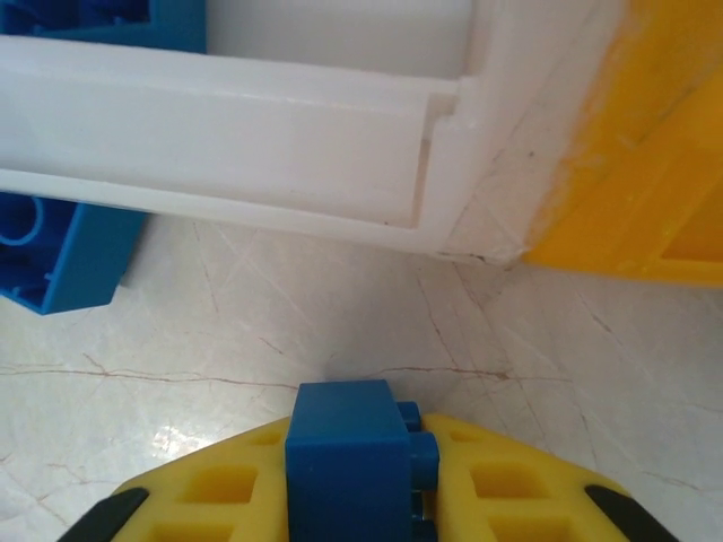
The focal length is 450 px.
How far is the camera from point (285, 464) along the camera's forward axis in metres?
0.07

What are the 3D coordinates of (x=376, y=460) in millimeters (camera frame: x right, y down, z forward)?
(3, 29, 67)

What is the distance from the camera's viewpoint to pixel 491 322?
0.10 m

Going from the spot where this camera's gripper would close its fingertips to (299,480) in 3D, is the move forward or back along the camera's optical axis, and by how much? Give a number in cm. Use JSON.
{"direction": "back", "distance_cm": 2.6}

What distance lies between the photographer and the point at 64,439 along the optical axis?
0.11 m

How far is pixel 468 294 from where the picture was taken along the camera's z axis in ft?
0.32

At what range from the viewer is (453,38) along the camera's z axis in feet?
0.31

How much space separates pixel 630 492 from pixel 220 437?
0.09 m

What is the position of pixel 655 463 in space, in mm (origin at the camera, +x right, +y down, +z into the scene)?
(63, 40, 92)

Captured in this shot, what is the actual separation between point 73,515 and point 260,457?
0.256 feet

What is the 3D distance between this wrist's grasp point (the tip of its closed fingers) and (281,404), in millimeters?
22

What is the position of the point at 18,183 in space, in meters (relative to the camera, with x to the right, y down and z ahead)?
(-0.058, -0.015, 0.075)

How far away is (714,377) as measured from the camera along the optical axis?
9.0 centimetres

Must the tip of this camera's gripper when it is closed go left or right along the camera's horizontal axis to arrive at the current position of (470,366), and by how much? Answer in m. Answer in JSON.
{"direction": "right", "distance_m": 0.024}

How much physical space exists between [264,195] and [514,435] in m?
0.07

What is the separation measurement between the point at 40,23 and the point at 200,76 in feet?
0.17

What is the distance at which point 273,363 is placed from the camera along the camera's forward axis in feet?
0.34

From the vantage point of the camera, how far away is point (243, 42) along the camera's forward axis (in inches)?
3.96

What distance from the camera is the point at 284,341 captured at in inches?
4.07

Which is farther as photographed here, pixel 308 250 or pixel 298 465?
pixel 308 250

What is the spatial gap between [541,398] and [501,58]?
76 mm

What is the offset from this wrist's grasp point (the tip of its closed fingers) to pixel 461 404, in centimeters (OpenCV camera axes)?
(2.2, -0.6, 0.5)

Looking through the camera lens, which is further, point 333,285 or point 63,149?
point 333,285

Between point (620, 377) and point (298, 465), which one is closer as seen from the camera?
point (298, 465)
